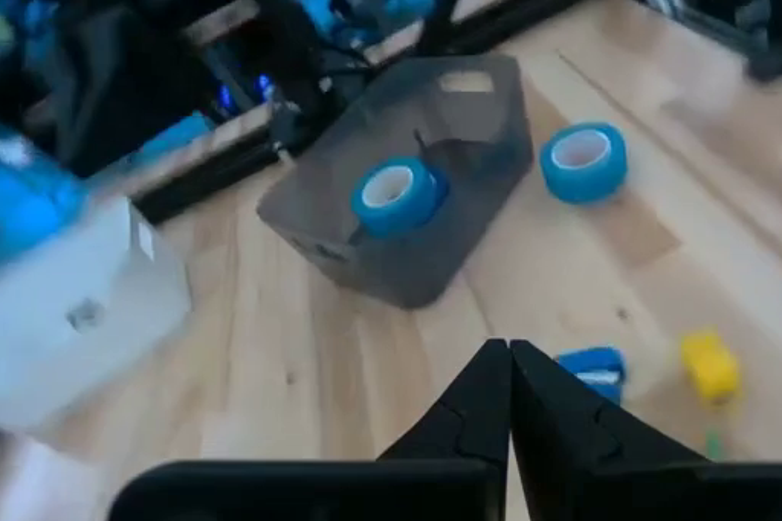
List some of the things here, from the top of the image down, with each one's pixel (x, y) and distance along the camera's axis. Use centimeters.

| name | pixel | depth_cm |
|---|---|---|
| blue tape roll | [582, 162] | 36.3 |
| blue tape roll | [399, 196] | 35.3 |
| yellow block | [714, 370] | 22.7 |

